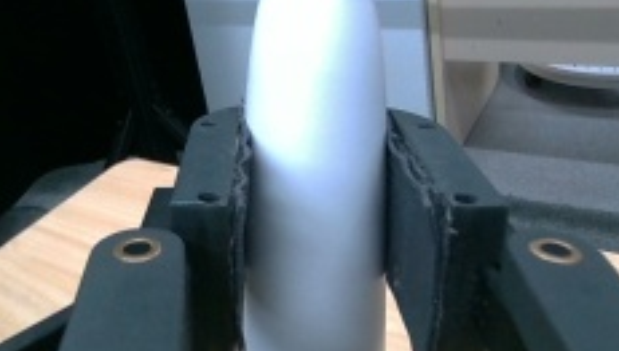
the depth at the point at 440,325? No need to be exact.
3 in
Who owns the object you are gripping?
I can't tell who owns it from the photo.
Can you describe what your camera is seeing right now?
A smooth, white, rounded object that narrows toward the top is held between two dark gripper jaws, with a light wood-grain surface and some grey and beige furnishings behind it.
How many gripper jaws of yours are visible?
Two jaws.
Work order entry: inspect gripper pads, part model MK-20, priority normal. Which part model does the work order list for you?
The work order lists part model MK-20.
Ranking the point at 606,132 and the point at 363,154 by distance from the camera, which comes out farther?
the point at 606,132
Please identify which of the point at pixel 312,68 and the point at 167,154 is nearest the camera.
the point at pixel 312,68
